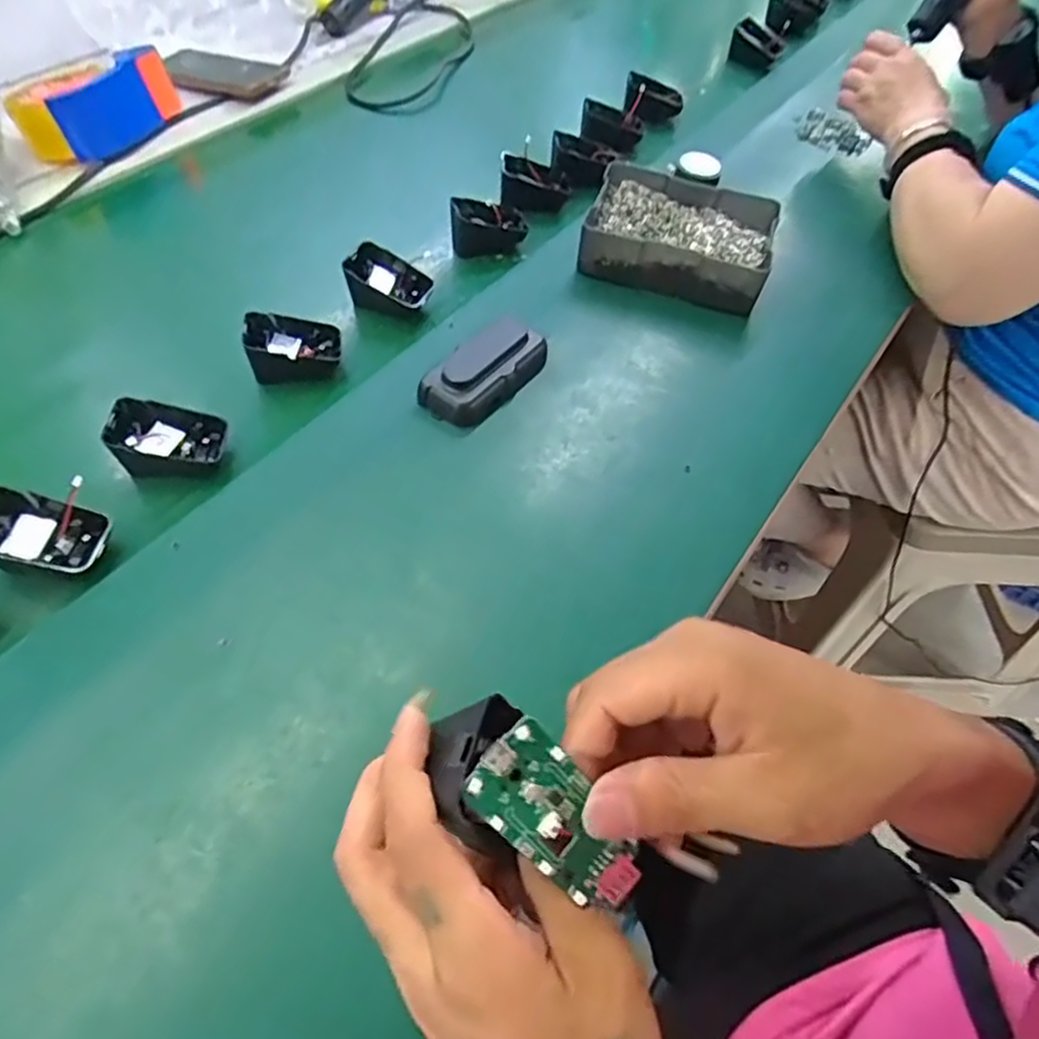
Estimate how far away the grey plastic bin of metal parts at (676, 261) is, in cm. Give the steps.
Edges: (586, 216), (771, 262)
True size ≈ 16.9 cm
Apparent size = √((771 - 586)² + (262 - 216)²) = 191 px
Focal length ≈ 680 px
Distance from the camera = focal length · true size / apparent size = 680 · 16.9 / 191 = 60.2 cm
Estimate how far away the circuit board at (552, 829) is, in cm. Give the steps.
Edges: (486, 749), (630, 894)
True size ≈ 6.5 cm
Apparent size = √((630 - 486)² + (894 - 749)²) = 204 px
Distance from the camera = focal length · true size / apparent size = 680 · 6.5 / 204 = 21.7 cm
